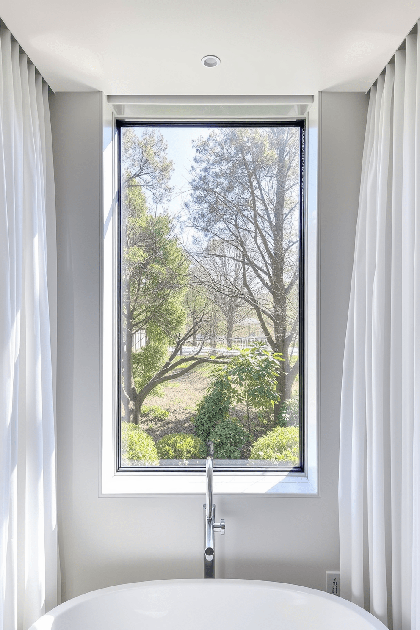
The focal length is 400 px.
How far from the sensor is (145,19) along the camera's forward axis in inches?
46.1

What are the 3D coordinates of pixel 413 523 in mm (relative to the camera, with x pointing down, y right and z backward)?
(623, 608, -1187)

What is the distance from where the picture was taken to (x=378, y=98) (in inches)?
58.6

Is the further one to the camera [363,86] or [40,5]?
[363,86]

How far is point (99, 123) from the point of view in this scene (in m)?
1.64

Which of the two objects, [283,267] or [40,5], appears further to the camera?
[283,267]

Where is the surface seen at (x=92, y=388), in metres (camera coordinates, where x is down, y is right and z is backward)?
(0.30, -0.48, -1.63)

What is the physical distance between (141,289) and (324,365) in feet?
2.92

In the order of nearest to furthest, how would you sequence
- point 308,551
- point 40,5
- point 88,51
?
1. point 40,5
2. point 88,51
3. point 308,551

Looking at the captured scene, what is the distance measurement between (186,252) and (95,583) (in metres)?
1.45

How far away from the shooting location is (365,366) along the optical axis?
1.48 m

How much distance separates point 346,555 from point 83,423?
1.14 meters

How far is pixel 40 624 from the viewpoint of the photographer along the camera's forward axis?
127 centimetres

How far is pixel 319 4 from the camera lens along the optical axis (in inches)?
44.3

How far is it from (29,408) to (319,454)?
1123mm

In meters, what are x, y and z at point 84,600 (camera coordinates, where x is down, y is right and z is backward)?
(1.01, -0.45, -1.41)

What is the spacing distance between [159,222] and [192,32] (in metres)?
0.80

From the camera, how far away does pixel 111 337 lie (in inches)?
69.1

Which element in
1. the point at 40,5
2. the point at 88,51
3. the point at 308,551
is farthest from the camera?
the point at 308,551

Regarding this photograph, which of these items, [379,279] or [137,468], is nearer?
[379,279]

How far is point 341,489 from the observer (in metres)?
1.54

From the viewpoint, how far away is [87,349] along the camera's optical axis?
1.64 metres

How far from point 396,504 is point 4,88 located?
6.03 feet
